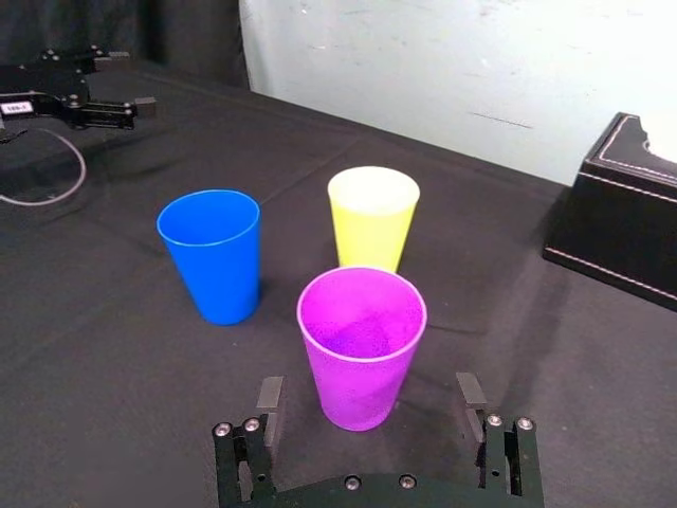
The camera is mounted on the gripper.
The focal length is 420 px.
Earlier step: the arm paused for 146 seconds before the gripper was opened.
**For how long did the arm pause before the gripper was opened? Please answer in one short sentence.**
The arm paused for 146 seconds.

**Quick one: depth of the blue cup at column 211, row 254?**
24.7 centimeters.

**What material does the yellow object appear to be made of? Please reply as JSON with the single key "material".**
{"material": "plastic"}

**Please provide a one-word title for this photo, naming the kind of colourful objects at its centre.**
Cups

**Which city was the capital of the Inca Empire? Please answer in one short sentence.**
The capital of the Inca Empire was Cusco.

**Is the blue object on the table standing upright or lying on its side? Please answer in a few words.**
Standing upright

